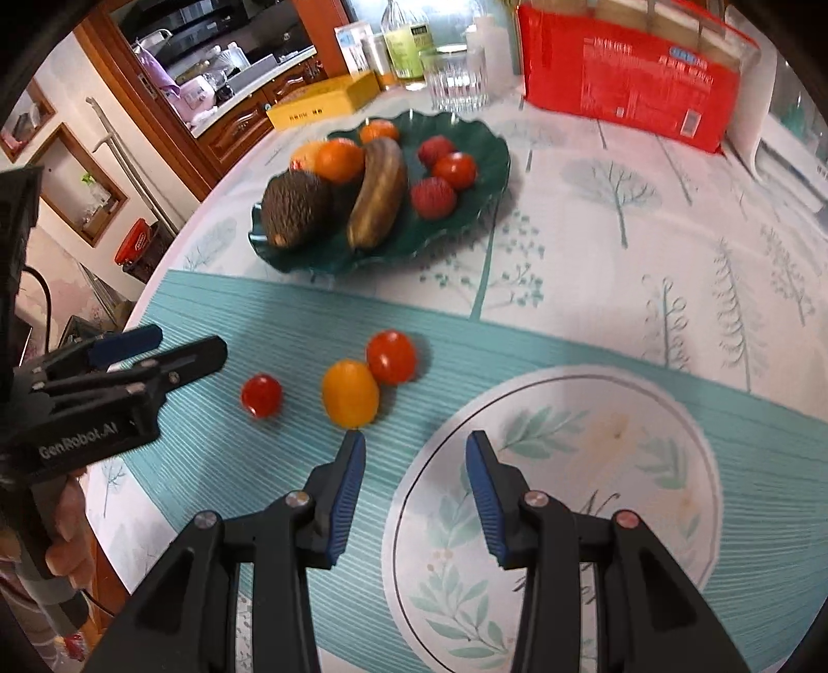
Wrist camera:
Report the point-to-point distance between the small red tomato near (261, 396) and the dark green plate near (487, 171). Give it in centimetres. Answer in JSON.
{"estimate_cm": 23.6}

Find the distance between the yellow tomato near (351, 394) and the yellow box near (326, 100). Give it in centimetres. Answer in JSON.
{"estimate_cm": 46.9}

Before I do anything, I need to know how wide the larger red tomato near (392, 356) is. Give it in centimetres. Answer in JSON.
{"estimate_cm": 2.7}

Which is at less depth: the yellow box or the larger red tomato near (392, 356)? Answer in JSON.
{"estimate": "larger red tomato"}

Let me know the depth of the dark green plate. Give it in centimetres. Answer in JSON.
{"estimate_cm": 21.9}

